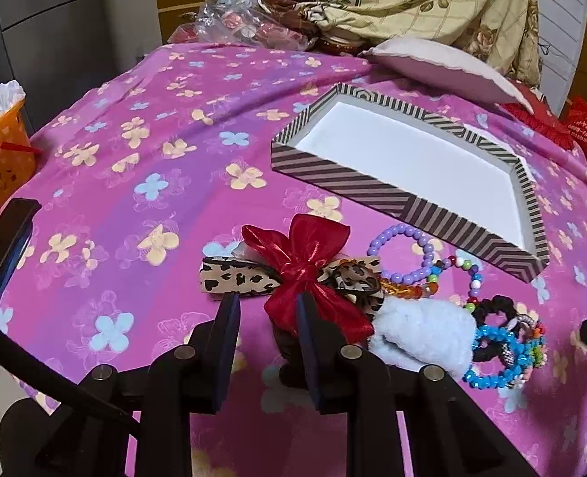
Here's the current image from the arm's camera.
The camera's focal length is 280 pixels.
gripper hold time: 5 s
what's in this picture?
A black gripper over a purple floral cloth with bows, scrunchies, beaded bracelets and an open box with a striped rim.
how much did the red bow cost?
Can't tell from the photo.
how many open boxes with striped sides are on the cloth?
There is one.
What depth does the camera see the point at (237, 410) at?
about 15.1cm
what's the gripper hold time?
5 s
